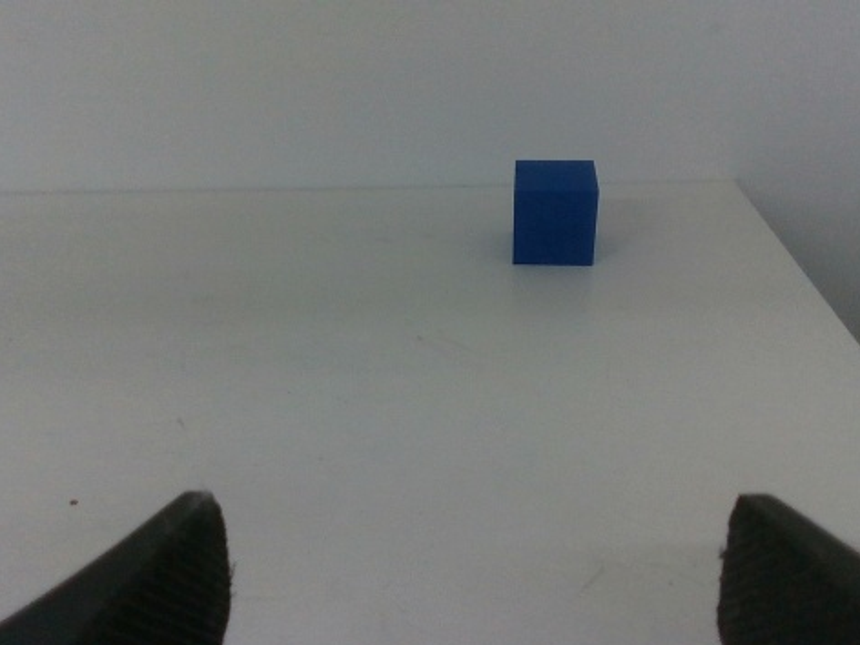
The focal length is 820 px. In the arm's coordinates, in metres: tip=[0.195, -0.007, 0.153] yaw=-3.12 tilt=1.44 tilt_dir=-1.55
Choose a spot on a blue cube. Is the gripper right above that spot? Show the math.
Blue cube: pixel (556, 212)
Going straight down, the gripper lands: below the picture
Offset right in the picture ≈ 0.065 m
Offset up in the picture ≈ 0.385 m
Picture right, in the arm's axes = (cos(yaw), sin(yaw)) = (cos(-3.12), sin(-3.12)) = (-1.000, -0.022)
Picture up, in the arm's axes = (-sin(yaw), cos(yaw)) = (0.022, -1.000)
Move = offset right * picture right + offset up * picture up = 0.065 * (-1.000, -0.022) + 0.385 * (0.022, -1.000) = (-0.057, -0.386) m
New position = tip + move = (0.195, -0.007) + (-0.057, -0.386) = (0.138, -0.393) m
Distance to move = sqrt((-0.057)^2 + (-0.386)^2) = 0.390 m
Lined up (within 0.02 m)? 0.390 >= 0.02, so no
